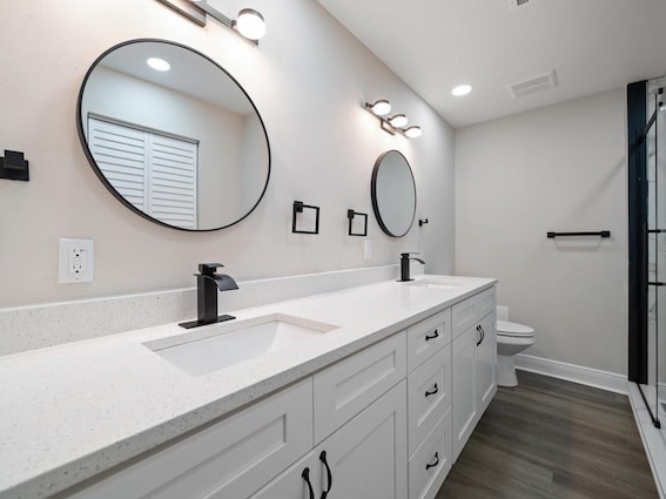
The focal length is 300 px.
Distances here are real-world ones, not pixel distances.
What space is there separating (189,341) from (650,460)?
7.60 ft

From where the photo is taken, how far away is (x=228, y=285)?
890 mm

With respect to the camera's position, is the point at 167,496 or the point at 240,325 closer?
the point at 167,496

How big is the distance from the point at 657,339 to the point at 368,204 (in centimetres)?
213

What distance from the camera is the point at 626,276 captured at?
2.36m

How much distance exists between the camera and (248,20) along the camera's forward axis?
1.13m

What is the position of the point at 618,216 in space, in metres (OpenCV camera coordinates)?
(2.26, -0.26, 2.39)

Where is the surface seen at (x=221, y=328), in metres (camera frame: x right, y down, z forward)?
(-0.36, 0.25, 0.96)

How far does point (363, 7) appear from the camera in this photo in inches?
63.9

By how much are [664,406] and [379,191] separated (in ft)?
7.07

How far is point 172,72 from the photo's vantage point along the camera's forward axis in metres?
1.02

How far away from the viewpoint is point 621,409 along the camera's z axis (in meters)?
2.09

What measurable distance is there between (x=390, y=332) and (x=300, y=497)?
468mm

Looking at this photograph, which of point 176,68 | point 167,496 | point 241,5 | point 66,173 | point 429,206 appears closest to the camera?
point 167,496

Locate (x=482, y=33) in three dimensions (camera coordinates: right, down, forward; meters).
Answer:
(0.89, -1.30, 1.80)

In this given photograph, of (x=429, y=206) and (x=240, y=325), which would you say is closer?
(x=240, y=325)

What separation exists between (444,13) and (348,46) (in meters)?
0.55

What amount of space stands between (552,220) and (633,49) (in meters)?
1.26

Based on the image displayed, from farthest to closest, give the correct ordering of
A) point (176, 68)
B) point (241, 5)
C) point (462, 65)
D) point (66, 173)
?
point (462, 65), point (241, 5), point (176, 68), point (66, 173)

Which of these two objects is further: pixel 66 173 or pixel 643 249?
pixel 643 249

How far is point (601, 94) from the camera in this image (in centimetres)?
245

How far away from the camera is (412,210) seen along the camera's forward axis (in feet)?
7.92

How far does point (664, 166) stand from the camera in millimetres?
1893
